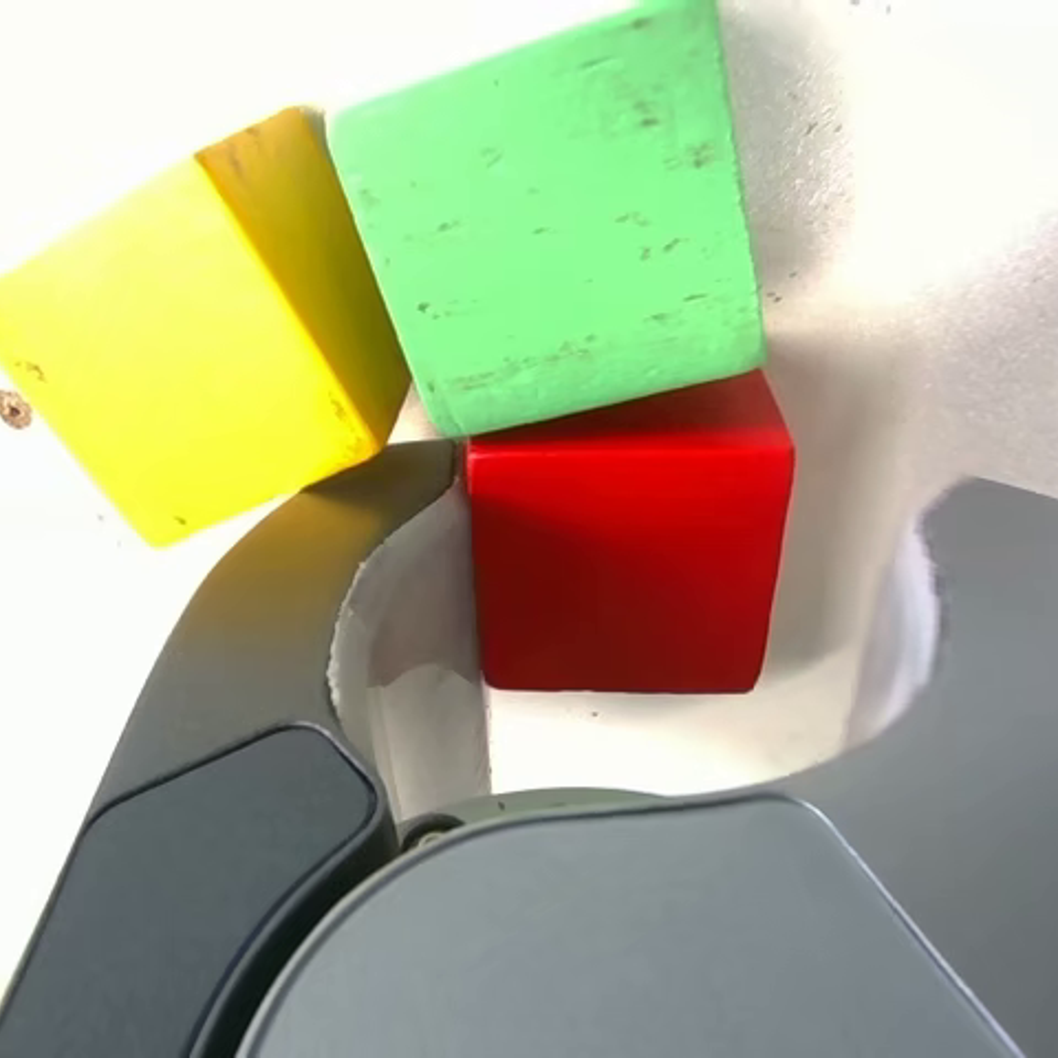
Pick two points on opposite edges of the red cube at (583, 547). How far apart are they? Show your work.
Real size ~ 3.9 cm
Opposite edges: (473, 559), (784, 528)
Size in pixels = sqrt((784 - 473)**2 + (559 - 528)**2) = 313 px
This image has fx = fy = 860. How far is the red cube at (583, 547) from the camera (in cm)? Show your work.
Depth = focal length * real size / size in pixels = 860 * 3.9 / 313 = 10.7 cm
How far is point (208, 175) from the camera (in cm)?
9.3
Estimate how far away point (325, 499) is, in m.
0.104
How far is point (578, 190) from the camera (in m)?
0.089
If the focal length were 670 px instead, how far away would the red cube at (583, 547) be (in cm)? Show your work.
Depth = focal length * real size / size in pixels = 670 * 3.9 / 313 = 8.3 cm
